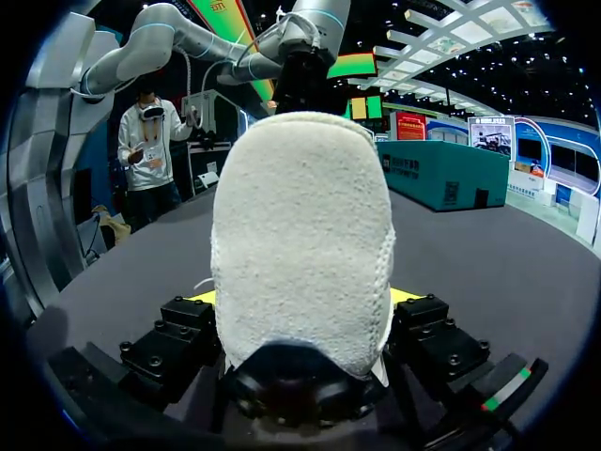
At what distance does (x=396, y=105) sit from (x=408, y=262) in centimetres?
817.7

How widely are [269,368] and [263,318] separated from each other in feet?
0.05

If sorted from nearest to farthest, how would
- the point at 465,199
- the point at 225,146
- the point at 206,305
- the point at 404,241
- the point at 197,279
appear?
the point at 206,305 → the point at 197,279 → the point at 404,241 → the point at 465,199 → the point at 225,146

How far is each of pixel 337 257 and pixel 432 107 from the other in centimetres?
887.4

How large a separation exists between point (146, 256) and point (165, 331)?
0.783 feet

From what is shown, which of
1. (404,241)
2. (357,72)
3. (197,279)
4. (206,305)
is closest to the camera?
(206,305)

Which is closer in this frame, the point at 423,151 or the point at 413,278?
the point at 413,278

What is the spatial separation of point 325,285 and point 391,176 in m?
0.56

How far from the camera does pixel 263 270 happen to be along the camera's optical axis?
0.164ft

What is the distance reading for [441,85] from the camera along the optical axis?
4.96 m

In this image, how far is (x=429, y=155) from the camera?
0.34 metres

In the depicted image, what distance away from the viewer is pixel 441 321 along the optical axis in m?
0.06

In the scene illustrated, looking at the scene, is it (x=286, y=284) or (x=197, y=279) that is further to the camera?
(x=197, y=279)

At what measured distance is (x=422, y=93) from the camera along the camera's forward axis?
18.996 feet

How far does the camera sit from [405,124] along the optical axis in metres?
6.08

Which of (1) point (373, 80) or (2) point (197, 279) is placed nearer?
(2) point (197, 279)

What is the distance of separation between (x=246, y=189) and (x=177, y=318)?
6.6cm

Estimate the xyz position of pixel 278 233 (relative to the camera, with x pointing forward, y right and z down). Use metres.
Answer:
(0.051, -0.007, 0.004)

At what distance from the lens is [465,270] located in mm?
157

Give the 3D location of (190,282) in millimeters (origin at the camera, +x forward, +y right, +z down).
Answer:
(173, -118, 68)

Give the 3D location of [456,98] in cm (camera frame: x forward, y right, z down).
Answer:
(510.8, 605.7, -468.7)

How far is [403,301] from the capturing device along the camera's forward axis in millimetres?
80

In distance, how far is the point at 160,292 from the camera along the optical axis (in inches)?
5.92
